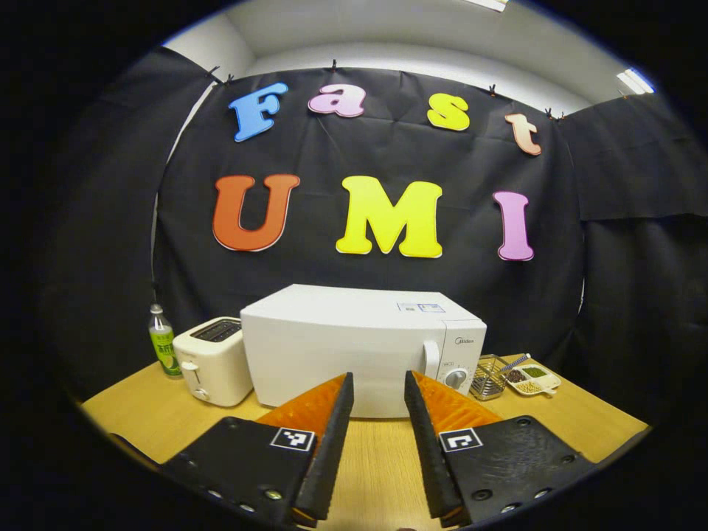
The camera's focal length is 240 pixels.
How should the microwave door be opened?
Grip the upright white handle on the front and pull it gently outward.
Distance between point x=309, y=306 and the food tray @ x=533, y=378 please
[inches]
23.8
Order the food tray @ x=533, y=378 and the microwave @ x=358, y=346 by distance to the camera: which is closest?
microwave
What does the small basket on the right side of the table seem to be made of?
It seems to be made of metal wire.
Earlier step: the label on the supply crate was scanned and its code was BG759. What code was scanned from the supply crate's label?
The scanned code was BG759.
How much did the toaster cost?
Can't tell from the photo.
More than 7 inches between the camera and point x=309, y=306? Write 1 for yes and 0 for no.
1
